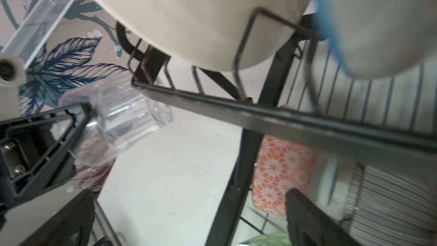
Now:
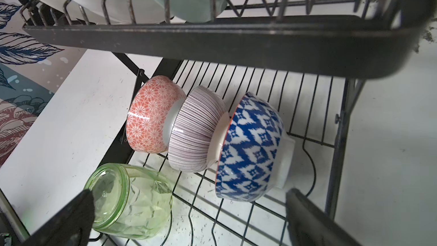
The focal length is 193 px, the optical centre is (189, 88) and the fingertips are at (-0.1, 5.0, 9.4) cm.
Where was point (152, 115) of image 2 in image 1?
[293, 174]
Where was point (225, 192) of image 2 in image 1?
out of view
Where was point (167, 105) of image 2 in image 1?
[312, 157]
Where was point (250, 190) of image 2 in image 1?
out of view
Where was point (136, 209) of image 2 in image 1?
out of view
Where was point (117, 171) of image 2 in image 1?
out of view
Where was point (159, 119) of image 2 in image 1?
[304, 180]
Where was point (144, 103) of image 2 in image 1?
[278, 156]
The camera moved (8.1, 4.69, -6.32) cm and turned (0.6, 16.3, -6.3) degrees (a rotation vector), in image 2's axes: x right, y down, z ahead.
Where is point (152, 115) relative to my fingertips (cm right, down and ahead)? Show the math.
Match in image 1: (293, 174)
Lens distortion: small
With the camera's turn undone = (293, 174) rotated by (-0.6, -16.3, 6.3) degrees = (222, 175)
Disparity in x = 222 − 152 = 70 px
Pixels from centre = 222 − 189 = 33 px
Depth = (focal length × move right − pixels from centre × move ahead) ÷ disparity = (193 × 8.1 − 33 × (-6.32)) ÷ 70 = (1563.3 − (-208.56)) ÷ 70 = 1771.86 ÷ 70 = 25.3 cm
Right of the camera ≈ -5.0 cm
Down from the camera ≈ 3.4 cm
Offset = (right, down, depth) − fingertips = (-5.0, 3.4, 25.3) − (-0.1, 5.0, 9.4) = (-4.9, -1.6, 15.9) cm
Would the fingertips close on that exact spot? no
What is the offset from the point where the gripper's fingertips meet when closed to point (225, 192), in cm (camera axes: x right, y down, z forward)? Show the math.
Match in image 1: out of view, so can't triangulate
Depth ≈ 18.8 cm
Right of the camera ≈ 3.5 cm
Down from the camera ≈ 9.6 cm
Offset = (right, down, depth) − fingertips = (3.5, 9.6, 18.8) − (-0.1, 5.0, 9.4) = (3.6, 4.6, 9.4) cm
Would the fingertips close on that exact spot? no
